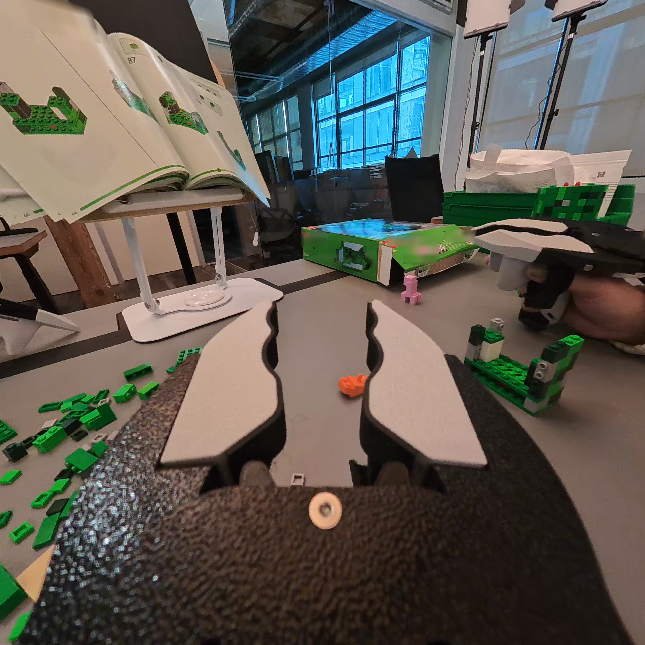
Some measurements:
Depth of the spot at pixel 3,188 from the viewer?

Roughly 22.9cm from the viewpoint.

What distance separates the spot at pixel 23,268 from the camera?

It's 137.5cm away.

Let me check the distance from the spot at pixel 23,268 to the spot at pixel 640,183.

502.2cm

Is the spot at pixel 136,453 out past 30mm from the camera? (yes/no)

Yes

